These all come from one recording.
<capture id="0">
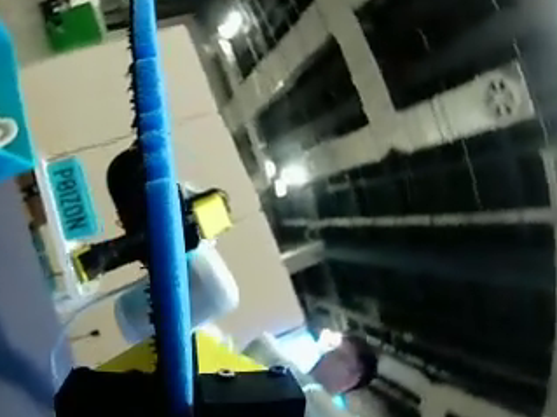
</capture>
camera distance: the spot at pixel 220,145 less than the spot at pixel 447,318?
Yes.
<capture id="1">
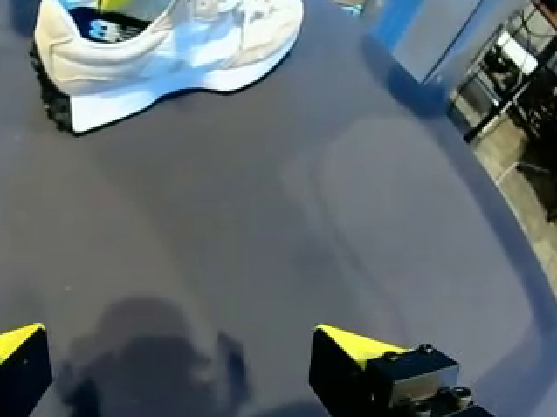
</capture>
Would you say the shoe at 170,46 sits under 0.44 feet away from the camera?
No.
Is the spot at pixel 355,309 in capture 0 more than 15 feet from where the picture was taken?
Yes.
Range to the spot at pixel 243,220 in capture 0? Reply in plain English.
The photo places the spot at pixel 243,220 in capture 0 at a depth of 7.8 feet.
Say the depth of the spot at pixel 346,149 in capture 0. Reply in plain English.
The camera is separated from the spot at pixel 346,149 in capture 0 by 21.8 feet.
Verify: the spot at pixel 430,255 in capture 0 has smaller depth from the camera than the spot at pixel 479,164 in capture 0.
No.
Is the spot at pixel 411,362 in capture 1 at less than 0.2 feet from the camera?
No.
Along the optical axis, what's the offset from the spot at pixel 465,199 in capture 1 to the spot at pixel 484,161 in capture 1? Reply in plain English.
With the spot at pixel 465,199 in capture 1 set to zero depth, the spot at pixel 484,161 in capture 1 sits at 4.0 feet.
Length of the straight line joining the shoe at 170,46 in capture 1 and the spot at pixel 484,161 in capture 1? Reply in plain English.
The direct distance between the shoe at 170,46 in capture 1 and the spot at pixel 484,161 in capture 1 works out to 5.8 feet.
